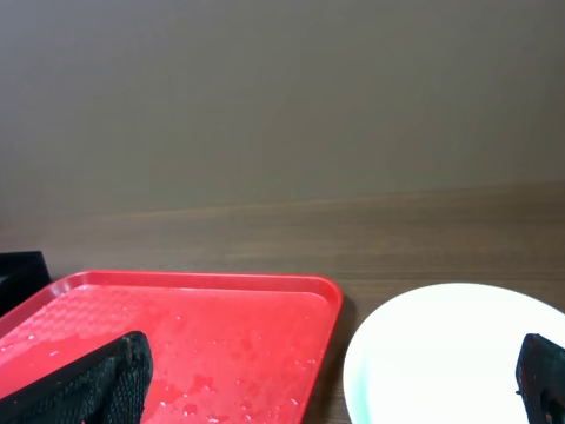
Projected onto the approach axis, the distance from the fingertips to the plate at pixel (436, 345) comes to 17 centimeters.
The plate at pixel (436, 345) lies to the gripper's right.
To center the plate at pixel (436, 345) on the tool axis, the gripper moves 8 centimeters right and 16 centimeters down.
